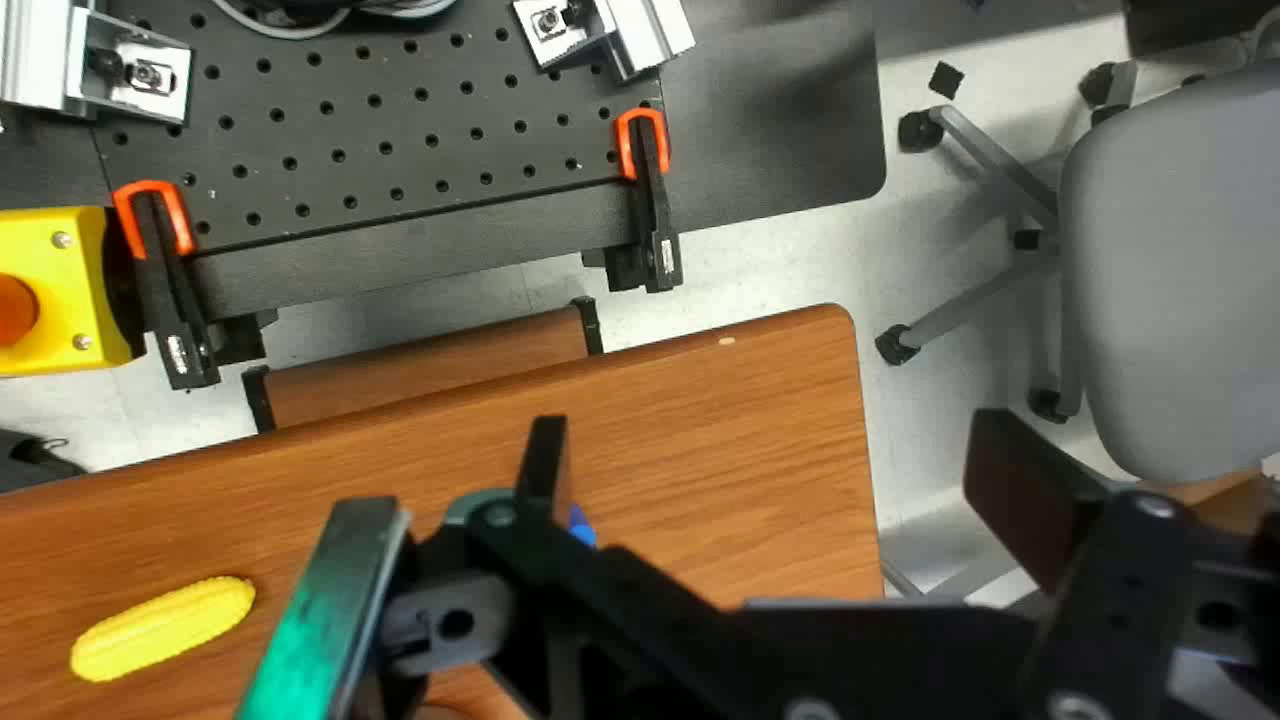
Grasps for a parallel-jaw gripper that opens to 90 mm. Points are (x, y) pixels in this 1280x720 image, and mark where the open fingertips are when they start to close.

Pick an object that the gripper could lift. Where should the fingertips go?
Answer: [[616, 206], [679, 200]]

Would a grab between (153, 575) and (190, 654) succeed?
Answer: Yes

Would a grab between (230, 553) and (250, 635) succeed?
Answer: Yes

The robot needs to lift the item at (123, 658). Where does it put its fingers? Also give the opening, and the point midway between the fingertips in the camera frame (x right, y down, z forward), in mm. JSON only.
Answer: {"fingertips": [[158, 574], [192, 653]], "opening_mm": 51, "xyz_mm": [-262, 141, 411]}

